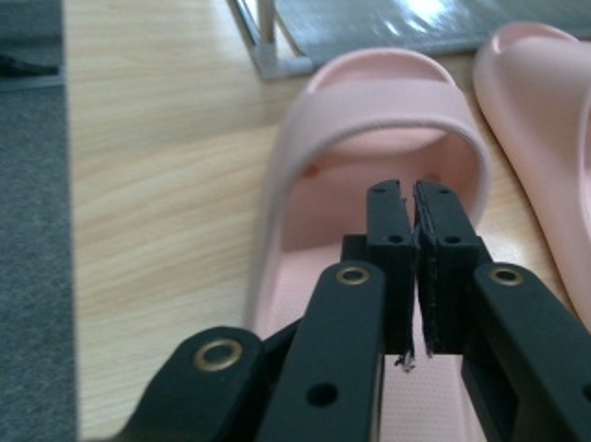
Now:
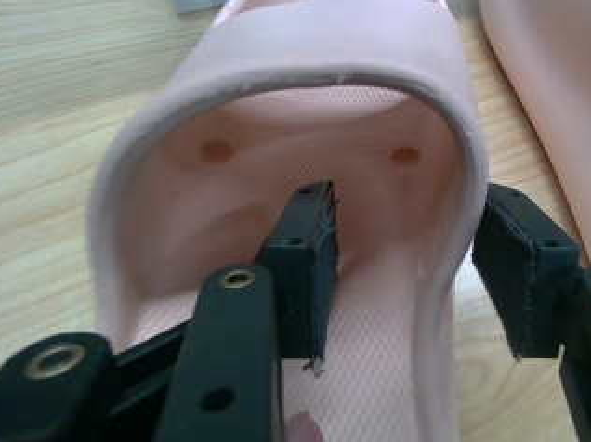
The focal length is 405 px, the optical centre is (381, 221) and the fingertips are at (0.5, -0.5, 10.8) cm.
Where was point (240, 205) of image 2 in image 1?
[323, 207]
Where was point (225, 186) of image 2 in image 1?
[315, 194]
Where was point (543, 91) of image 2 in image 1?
[519, 143]
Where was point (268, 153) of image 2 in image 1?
[343, 172]
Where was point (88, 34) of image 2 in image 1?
[202, 91]
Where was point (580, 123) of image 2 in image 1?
[543, 163]
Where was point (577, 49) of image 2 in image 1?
[540, 116]
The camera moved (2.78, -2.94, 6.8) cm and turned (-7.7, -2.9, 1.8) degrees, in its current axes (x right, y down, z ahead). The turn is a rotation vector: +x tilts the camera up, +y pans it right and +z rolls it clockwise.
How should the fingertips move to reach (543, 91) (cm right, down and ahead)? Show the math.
Same point in image 1: (519, 143)
Lens distortion: small
With the camera's turn undone = (519, 143) rotated by (7.7, 2.9, -1.8) degrees = (544, 78)
Shift in y = 78 − 91 = -13 px
Pixels from centre = 78 − 221 = -143 px
Depth = (focal length × move down − pixels from centre × move ahead) ÷ shift = (405 × (-2.94) − (-143) × 6.8) ÷ (-13) = (-1190.7 − (-972.4)) ÷ (-13) = -218.3 ÷ (-13) = 16.8 cm
Right of the camera = (x − centre x) × depth ÷ focal length = (543 − 381) × 16.8 ÷ 405 = 6.7 cm
Down from the camera = (y − centre y) × depth ÷ focal length = (91 − 221) × 16.8 ÷ 405 = -5.4 cm
From the fingertips = (right, down, depth) − fingertips = (6.7, -5.4, 16.8) − (0.5, -0.5, 10.8) = (6.2, -4.9, 6.0) cm
Between the fingers? no
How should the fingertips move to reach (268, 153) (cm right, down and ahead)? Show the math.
Same point in image 1: (343, 172)
Lens distortion: small
With the camera's turn undone = (343, 172) rotated by (7.7, 2.9, -1.8) degrees = (360, 117)
Shift in x = 360 − 268 = 92 px
Pixels from centre = 360 − 381 = -21 px
Depth = (focal length × move right − pixels from centre × move ahead) ÷ shift = (405 × 2.78 − (-21) × 6.8) ÷ 92 = (1125.9 − (-142.8)) ÷ 92 = 1268.7 ÷ 92 = 13.8 cm
Right of the camera = (x − centre x) × depth ÷ focal length = (268 − 381) × 13.8 ÷ 405 = -3.9 cm
Down from the camera = (y − centre y) × depth ÷ focal length = (153 − 221) × 13.8 ÷ 405 = -2.3 cm
From the fingertips = (right, down, depth) − fingertips = (-3.9, -2.3, 13.8) − (0.5, -0.5, 10.8) = (-4.4, -1.8, 3.0) cm
Between the fingers? no
